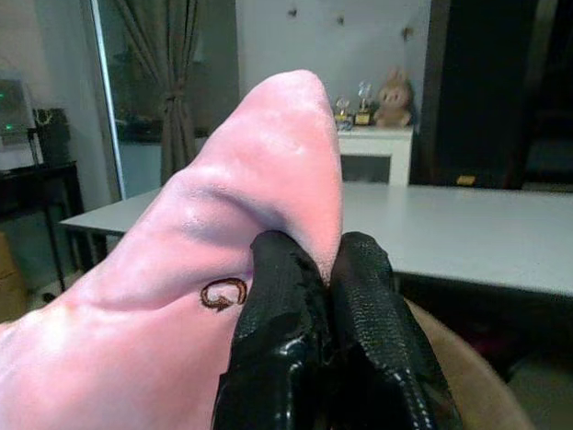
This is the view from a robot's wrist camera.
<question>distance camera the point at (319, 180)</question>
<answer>94 millimetres.</answer>
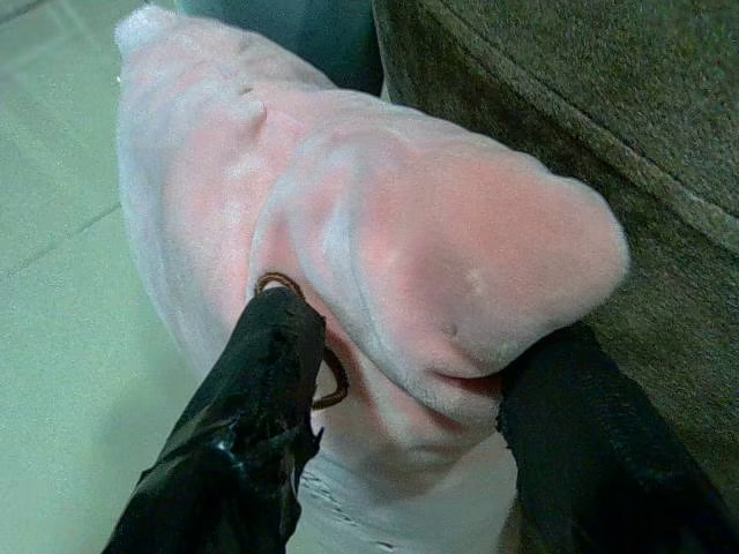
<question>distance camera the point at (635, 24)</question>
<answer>104 millimetres.</answer>
